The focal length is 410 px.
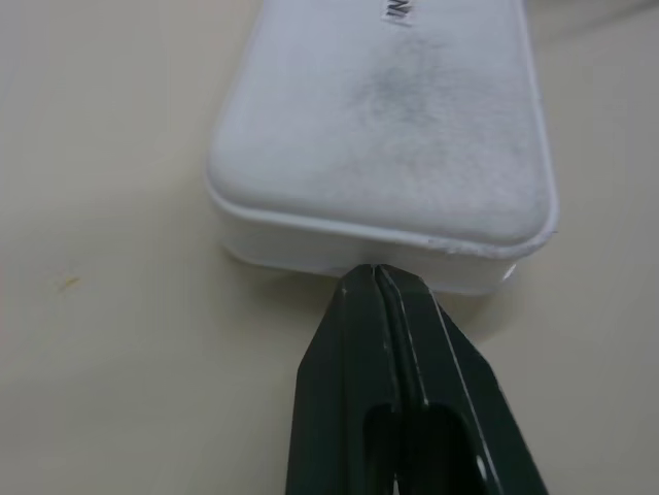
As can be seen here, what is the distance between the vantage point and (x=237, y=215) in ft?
0.284

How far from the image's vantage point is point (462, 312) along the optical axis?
0.339 ft

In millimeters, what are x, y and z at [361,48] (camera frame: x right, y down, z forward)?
(9, -52, 106)

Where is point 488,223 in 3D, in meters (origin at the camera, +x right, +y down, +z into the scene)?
(0.033, -0.005, 0.084)

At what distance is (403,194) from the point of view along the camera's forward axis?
0.280ft

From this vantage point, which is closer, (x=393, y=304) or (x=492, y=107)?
(x=393, y=304)

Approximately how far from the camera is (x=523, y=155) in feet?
0.305

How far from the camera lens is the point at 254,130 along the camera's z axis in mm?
92

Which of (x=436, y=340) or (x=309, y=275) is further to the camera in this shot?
(x=309, y=275)

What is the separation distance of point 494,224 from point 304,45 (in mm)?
68

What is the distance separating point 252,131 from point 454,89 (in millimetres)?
52

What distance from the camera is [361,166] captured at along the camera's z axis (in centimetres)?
8.8

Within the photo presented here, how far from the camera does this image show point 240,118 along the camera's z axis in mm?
94

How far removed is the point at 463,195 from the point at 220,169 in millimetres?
52

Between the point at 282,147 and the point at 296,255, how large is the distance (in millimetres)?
24

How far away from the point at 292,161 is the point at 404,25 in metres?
0.057

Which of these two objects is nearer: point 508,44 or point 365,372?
point 365,372

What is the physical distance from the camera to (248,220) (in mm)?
86

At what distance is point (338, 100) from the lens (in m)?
0.097

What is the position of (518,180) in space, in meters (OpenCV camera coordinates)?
(0.042, -0.015, 0.089)

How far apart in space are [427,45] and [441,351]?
0.277ft
